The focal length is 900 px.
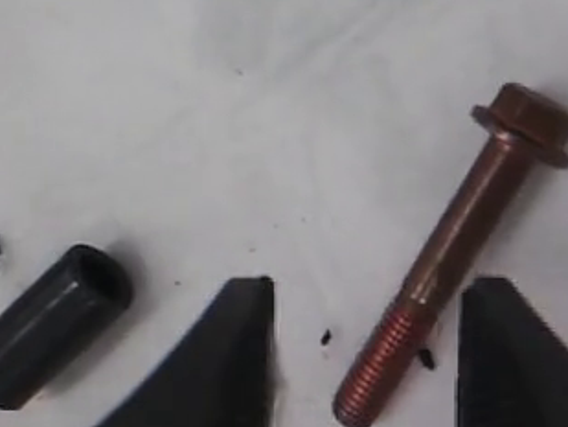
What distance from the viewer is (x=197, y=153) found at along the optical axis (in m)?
0.190

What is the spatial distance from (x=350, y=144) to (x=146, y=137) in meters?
0.045

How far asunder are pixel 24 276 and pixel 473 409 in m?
0.131

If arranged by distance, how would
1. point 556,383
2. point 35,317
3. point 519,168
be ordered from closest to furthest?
point 556,383 < point 519,168 < point 35,317

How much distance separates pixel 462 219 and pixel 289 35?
52 millimetres

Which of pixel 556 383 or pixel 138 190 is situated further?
pixel 138 190

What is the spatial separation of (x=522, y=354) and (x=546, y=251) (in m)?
0.076

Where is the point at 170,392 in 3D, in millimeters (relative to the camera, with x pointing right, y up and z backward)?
(-11, -17, -94)

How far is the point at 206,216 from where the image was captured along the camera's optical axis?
190 millimetres

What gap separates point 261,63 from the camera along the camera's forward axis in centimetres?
18.5

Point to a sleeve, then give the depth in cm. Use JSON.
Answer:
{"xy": [46, 324], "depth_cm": 19.0}

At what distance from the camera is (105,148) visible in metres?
0.197

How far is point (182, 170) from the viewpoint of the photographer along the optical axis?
0.628 ft

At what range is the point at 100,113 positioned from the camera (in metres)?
0.197

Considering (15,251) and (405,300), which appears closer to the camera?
(405,300)

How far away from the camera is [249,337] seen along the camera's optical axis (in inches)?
4.13

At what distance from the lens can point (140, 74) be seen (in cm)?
19.4

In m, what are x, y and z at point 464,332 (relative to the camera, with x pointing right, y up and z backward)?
(0.021, -0.014, -0.106)
